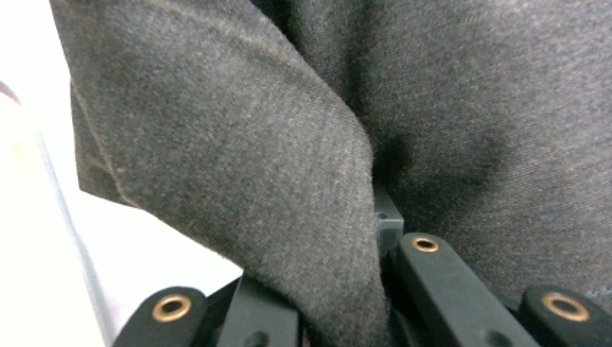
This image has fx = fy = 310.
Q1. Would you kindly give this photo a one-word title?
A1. Fabric

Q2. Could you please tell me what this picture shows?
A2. A dark grey piece of fabric is held between black gripper fingers with brass-coloured fittings, above a pale surface.

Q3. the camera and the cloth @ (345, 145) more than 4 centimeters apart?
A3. yep

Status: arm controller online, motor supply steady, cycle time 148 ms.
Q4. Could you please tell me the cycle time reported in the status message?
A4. 148 ms

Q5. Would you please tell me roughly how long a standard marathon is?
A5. About 42.2 kilometres

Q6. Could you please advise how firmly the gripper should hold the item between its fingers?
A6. Gently but securely

